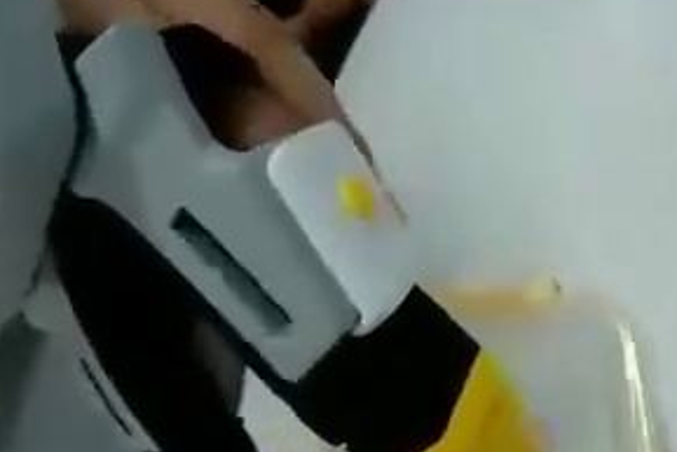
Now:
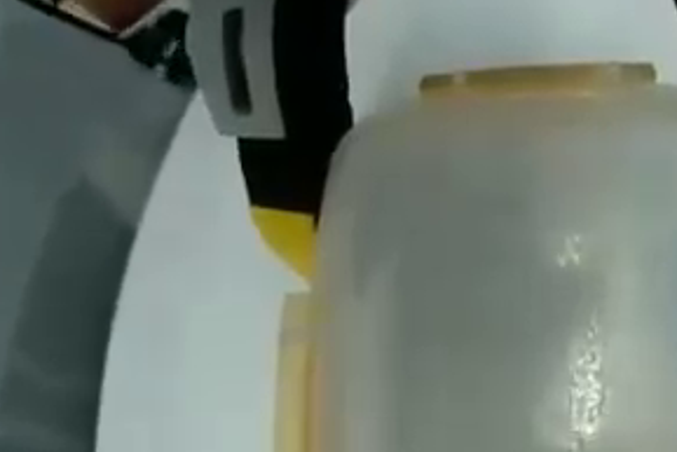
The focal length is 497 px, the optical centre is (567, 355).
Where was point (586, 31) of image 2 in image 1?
[593, 41]
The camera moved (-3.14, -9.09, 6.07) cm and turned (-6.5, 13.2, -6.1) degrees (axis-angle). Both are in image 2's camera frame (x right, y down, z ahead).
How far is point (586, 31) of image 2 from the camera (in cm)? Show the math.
In image 1: (593, 41)
Lens distortion: too large to triangulate
Depth ≈ 21.0 cm
